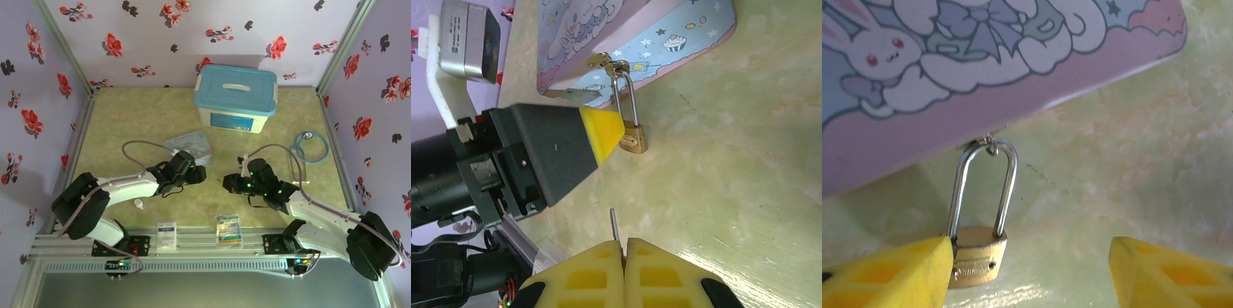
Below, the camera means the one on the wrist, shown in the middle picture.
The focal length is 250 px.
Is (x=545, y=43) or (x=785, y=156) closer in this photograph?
(x=785, y=156)

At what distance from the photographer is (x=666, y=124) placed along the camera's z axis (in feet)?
0.72

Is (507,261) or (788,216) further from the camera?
(507,261)

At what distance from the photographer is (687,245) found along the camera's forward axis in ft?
0.63

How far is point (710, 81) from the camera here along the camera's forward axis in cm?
19.2

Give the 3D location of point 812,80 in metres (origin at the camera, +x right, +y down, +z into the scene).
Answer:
(0.113, -0.043, 0.144)

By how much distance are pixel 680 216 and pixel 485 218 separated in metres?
0.14

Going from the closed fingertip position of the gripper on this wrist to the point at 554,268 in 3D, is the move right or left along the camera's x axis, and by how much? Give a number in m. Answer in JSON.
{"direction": "left", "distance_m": 0.020}

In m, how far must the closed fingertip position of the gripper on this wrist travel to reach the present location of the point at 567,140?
0.07

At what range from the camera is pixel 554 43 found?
0.24 metres

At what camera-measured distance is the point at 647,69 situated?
0.22 m

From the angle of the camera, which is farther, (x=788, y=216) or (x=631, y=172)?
(x=631, y=172)

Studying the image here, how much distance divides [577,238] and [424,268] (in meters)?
0.22

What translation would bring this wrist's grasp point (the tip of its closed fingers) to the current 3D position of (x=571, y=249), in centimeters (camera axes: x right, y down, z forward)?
(-5.9, 8.0, 21.4)

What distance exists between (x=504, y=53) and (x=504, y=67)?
0.09 m

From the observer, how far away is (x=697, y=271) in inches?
2.60

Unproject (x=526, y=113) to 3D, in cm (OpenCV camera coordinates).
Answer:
(-4.7, -2.1, 12.7)

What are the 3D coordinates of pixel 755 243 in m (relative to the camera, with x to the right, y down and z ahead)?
(0.086, 0.056, 0.156)

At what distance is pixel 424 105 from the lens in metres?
0.58

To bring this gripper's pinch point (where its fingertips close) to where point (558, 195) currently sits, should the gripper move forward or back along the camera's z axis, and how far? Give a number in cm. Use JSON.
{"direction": "forward", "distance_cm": 4.5}

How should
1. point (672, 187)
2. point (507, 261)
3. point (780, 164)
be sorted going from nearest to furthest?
point (780, 164), point (672, 187), point (507, 261)

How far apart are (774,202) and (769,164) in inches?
0.94

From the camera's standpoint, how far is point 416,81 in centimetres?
56.5

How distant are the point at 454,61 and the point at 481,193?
0.08 metres

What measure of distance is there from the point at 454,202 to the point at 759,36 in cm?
22.6

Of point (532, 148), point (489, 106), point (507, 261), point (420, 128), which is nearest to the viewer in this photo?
point (532, 148)

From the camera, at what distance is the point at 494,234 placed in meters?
0.49
